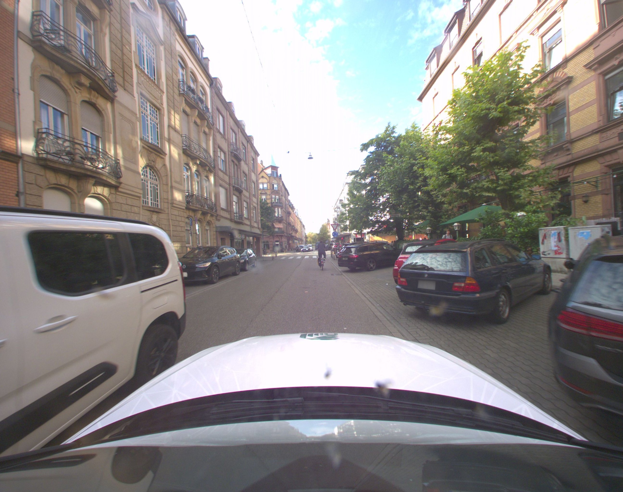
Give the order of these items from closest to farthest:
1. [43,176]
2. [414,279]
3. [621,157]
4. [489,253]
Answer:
[414,279] < [489,253] < [43,176] < [621,157]

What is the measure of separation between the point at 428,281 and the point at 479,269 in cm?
83

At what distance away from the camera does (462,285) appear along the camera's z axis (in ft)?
12.5

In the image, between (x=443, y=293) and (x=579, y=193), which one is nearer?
(x=443, y=293)

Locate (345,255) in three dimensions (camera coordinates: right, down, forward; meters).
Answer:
(1.59, 0.56, 12.67)

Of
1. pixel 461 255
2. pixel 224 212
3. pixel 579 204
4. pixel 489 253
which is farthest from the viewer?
pixel 224 212

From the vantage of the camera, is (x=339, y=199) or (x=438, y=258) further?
(x=339, y=199)

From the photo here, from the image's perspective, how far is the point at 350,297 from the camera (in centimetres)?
662

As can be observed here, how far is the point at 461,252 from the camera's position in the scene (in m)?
6.25

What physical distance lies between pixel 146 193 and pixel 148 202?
47cm

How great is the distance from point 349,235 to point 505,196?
45.6m

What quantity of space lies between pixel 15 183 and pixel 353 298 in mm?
9976

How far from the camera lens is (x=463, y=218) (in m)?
13.5

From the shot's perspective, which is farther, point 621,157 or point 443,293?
point 621,157

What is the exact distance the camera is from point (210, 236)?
19.0 metres

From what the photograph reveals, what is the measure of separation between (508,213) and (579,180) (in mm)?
2497

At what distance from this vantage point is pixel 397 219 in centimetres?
2125

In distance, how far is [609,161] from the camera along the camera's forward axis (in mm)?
9158

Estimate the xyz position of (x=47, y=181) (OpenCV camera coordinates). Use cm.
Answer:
(-838, -196, 729)

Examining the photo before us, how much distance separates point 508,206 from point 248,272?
1374 cm

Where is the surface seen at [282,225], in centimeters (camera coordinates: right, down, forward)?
(-848, -478, 5858)

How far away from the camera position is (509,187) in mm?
9943

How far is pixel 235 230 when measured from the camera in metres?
20.9
